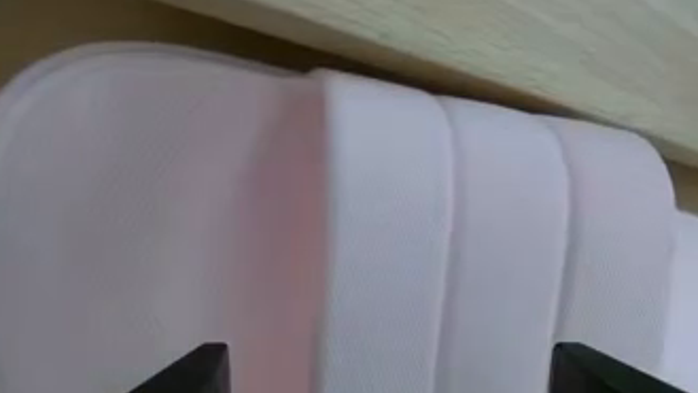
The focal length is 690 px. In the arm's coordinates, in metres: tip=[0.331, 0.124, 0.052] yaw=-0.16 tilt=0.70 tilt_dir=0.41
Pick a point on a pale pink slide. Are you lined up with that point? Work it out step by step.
Pale pink slide: at (452, 283)
Where the gripper would land if it went straight down: (368, 361)
Error right in the picture ≈ 0.015 m
Error up in the picture ≈ 0.013 m
Picture right, in the arm's axes = (cos(yaw), sin(yaw)) = (cos(-0.16), sin(-0.16)) = (0.987, -0.159)
Picture up, in the arm's axes = (-sin(yaw), cos(yaw)) = (0.159, 0.987)
Move = error right × picture right + error up × picture up = 0.015 × (0.987, -0.159) + 0.013 × (0.159, 0.987) = (0.017, 0.010) m
New position = tip + move = (0.331, 0.124) + (0.017, 0.010) = (0.348, 0.134) m
Length of the move = √(0.017² + 0.010²) = 0.01972 m
Lined up (within 0.02 m)? 0.01972 < 0.02, so yes
